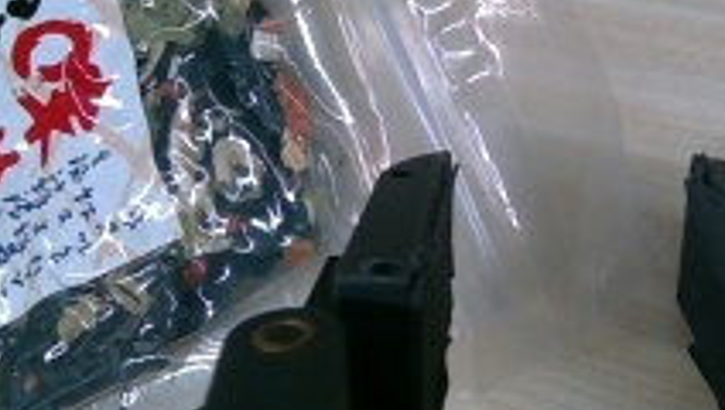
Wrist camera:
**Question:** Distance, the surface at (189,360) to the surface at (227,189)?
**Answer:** It comes to 3.4 cm.

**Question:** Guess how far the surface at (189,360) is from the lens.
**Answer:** Approximately 15.0 cm.

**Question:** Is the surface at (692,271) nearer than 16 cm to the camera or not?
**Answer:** yes

